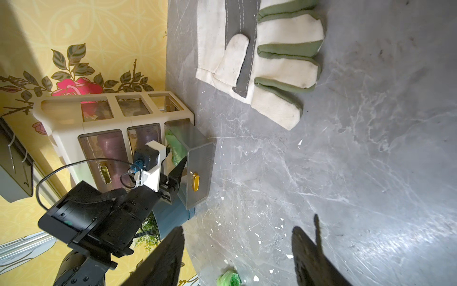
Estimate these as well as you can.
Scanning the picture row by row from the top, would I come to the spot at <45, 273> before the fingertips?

No.

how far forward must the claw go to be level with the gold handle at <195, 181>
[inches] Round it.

9 inches.

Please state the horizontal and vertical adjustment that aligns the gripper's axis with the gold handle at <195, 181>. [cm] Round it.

Left 9 centimetres, then down 15 centimetres.

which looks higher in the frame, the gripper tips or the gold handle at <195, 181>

The gold handle at <195, 181>.

